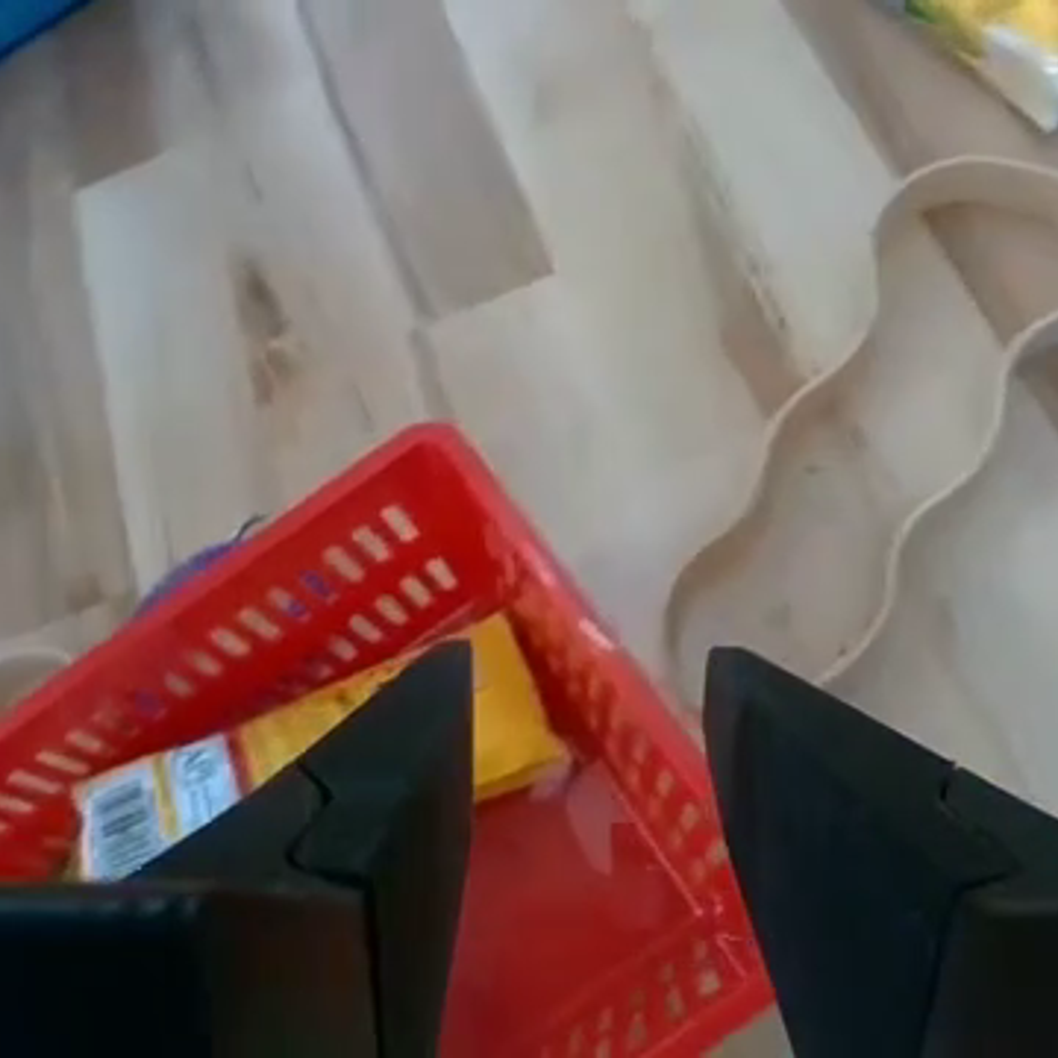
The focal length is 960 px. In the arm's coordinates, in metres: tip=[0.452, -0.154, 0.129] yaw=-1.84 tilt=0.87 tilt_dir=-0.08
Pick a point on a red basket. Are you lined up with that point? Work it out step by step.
Red basket: at (606, 965)
Where the gripper would land, going straight down: (654, 854)
Offset right in the picture ≈ -0.011 m
Offset up in the picture ≈ -0.021 m
Picture right, in the arm's axes = (cos(yaw), sin(yaw)) = (cos(-1.84), sin(-1.84)) = (-0.266, -0.964)
Picture up, in the arm's axes = (-sin(yaw), cos(yaw)) = (0.964, -0.266)
Move = offset right × picture right + offset up × picture up = -0.011 × (-0.266, -0.964) + (-0.021) × (0.964, -0.266) = (-0.017, 0.016) m
Goal = tip + move = (0.452, -0.154) + (-0.017, 0.016) = (0.435, -0.138) m
Distance to move = √((-0.017)² + 0.016²) = 0.023 m
Lined up (within 0.02 m)? 0.023 ≥ 0.02, so no
